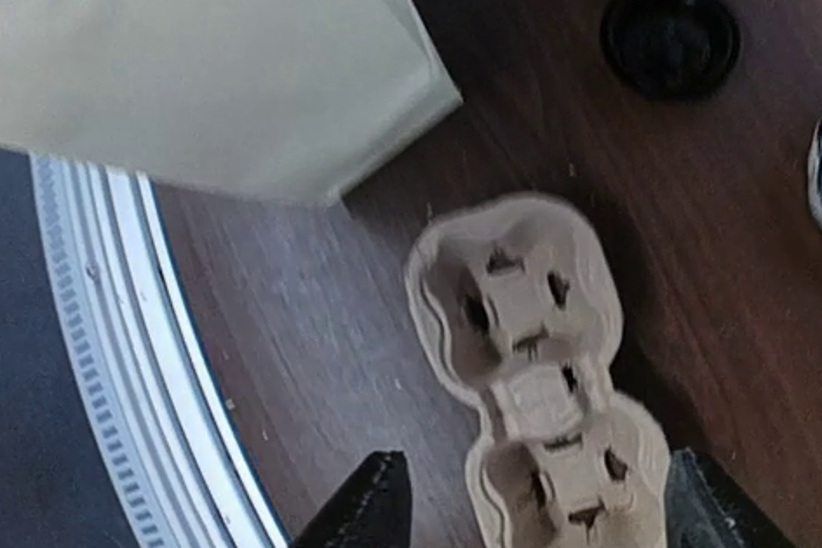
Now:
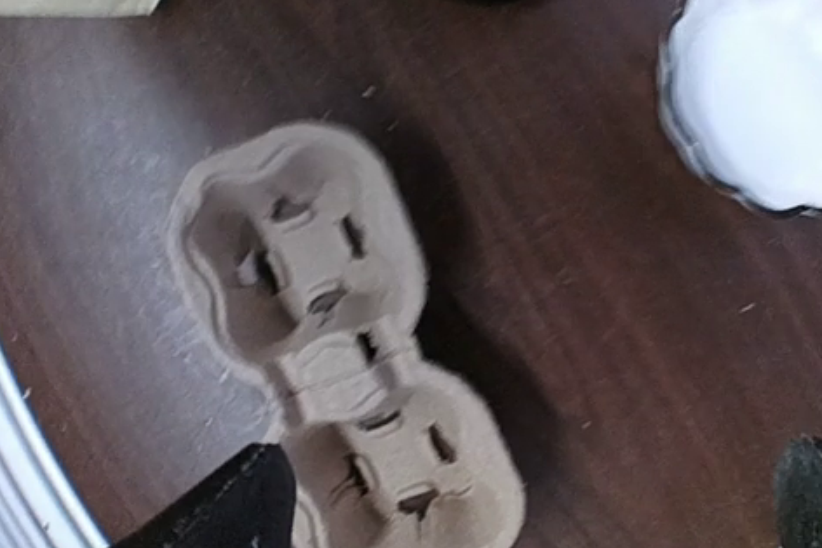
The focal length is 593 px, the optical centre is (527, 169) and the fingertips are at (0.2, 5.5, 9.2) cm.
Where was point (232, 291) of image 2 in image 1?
[455, 328]
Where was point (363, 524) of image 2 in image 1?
[540, 529]
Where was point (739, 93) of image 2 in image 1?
out of view
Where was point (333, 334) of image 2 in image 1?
[542, 366]
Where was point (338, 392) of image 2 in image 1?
[542, 414]
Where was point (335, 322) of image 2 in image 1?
[540, 358]
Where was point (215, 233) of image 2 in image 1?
[442, 281]
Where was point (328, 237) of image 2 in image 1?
[535, 288]
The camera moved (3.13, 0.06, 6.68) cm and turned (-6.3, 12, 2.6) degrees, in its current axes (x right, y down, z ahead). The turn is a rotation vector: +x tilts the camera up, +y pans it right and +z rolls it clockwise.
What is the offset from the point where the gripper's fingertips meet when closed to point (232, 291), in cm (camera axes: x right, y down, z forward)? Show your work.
In image 1: (455, 328)
Lens distortion: too large to triangulate
Estimated depth ≈ 23.8 cm
Right of the camera ≈ -13.2 cm
Down from the camera ≈ 5.4 cm
From the fingertips = (right, down, depth) − fingertips = (-13.2, 5.4, 23.8) − (0.2, 5.5, 9.2) = (-13.4, -0.1, 14.6) cm
Between the fingers? no
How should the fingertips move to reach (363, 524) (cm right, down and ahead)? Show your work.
In image 1: (540, 529)
Lens distortion: large, but it mostly cancels out here
Without the rotation = (540, 529) rotated by (6.3, -12, -2.6) degrees = (432, 451)
Disparity in y = 451 − 524 = -73 px
Pixels from centre = 451 − 169 = 282 px
Depth = (focal length × move down − pixels from centre × move ahead) ÷ disparity = (593 × 0.06 − 282 × 6.68) ÷ (-73) = (35.58 − 1883.76) ÷ (-73) = -1848.18 ÷ (-73) = 25.3 cm
Right of the camera ≈ -8.2 cm
Down from the camera ≈ 17.9 cm
From the fingertips = (right, down, depth) − fingertips = (-8.2, 17.9, 25.3) − (0.2, 5.5, 9.2) = (-8.4, 12.4, 16.1) cm
Between the fingers? no
